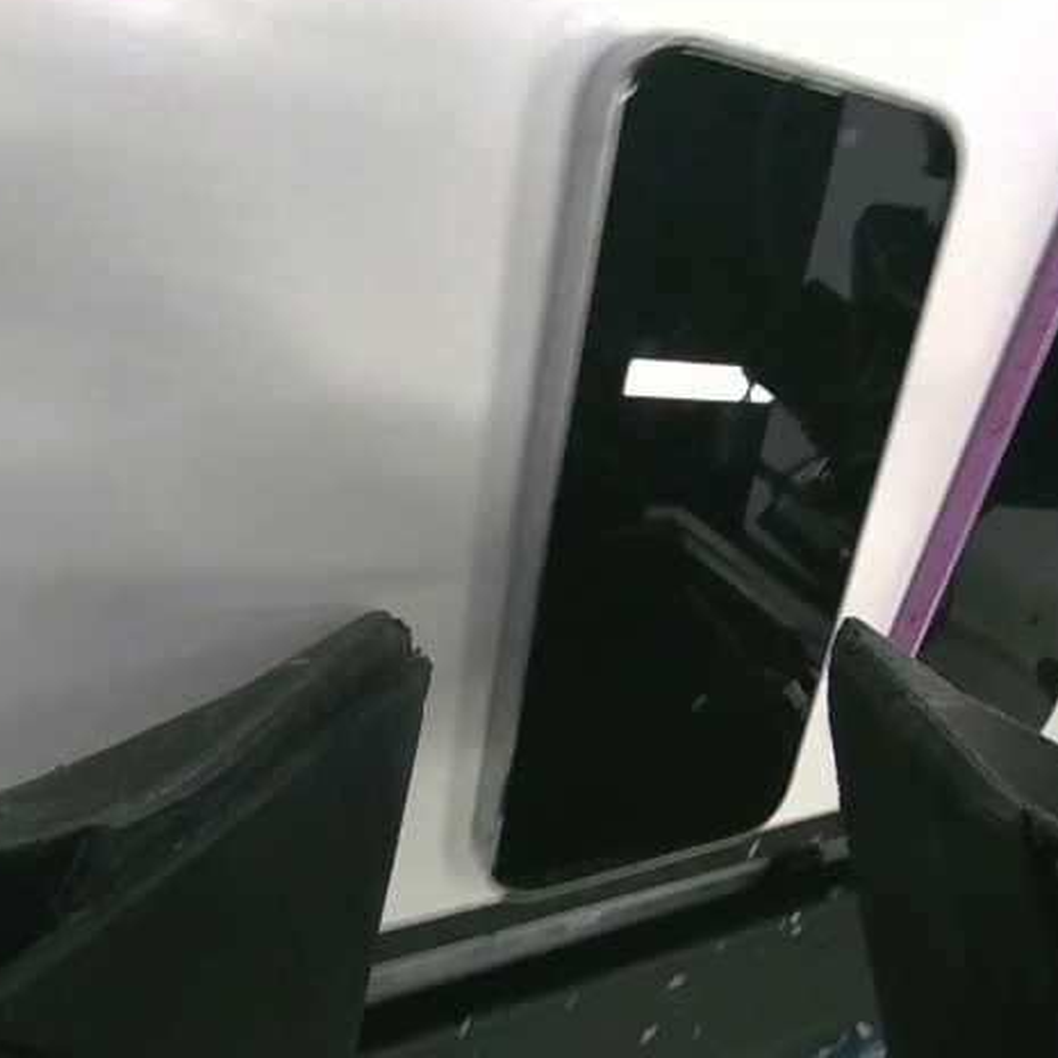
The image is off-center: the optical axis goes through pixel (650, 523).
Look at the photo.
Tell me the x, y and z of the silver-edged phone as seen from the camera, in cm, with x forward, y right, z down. 16.3, 1.1, -1.1
